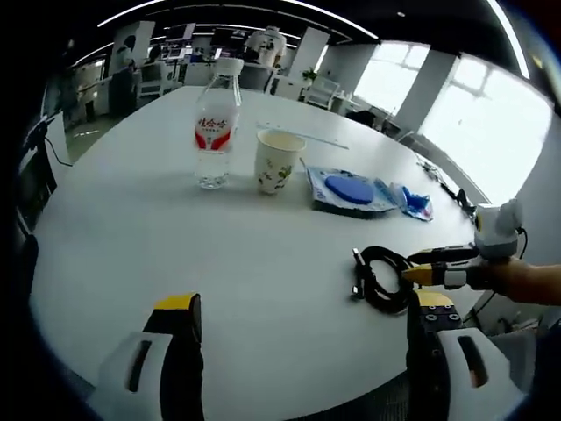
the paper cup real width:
2 in.
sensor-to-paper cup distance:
9 in.
